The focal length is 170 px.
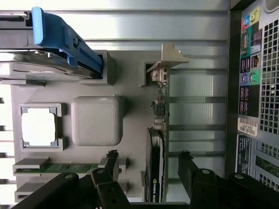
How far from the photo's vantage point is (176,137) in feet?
0.803

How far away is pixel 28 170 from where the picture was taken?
0.713ft

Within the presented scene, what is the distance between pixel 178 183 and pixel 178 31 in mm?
215

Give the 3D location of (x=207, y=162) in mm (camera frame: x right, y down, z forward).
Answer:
(99, 80, 247)

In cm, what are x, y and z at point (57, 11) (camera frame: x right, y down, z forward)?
(-11.2, -13.1, 23.3)

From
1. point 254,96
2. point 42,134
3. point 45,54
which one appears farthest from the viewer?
point 42,134

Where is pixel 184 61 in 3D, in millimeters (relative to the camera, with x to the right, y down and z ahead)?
(31, -30, 116)

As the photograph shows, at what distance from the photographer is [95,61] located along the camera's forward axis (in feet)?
0.557

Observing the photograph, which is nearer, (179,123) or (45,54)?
(45,54)

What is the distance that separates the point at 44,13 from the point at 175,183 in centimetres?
25.1

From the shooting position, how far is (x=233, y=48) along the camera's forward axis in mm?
218

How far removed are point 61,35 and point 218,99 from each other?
216 millimetres

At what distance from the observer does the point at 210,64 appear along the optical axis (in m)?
0.235

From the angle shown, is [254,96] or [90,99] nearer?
[90,99]

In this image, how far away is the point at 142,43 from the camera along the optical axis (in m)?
0.234

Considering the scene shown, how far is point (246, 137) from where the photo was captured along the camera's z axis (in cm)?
22.8

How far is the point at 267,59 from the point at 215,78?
0.222 feet

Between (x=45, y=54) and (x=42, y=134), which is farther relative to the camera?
(x=42, y=134)

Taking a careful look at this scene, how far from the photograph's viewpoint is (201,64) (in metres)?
0.235

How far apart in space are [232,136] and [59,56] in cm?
22.5

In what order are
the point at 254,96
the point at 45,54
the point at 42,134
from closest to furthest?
the point at 45,54, the point at 254,96, the point at 42,134

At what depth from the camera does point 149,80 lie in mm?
216

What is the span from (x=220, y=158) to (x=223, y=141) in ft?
0.083
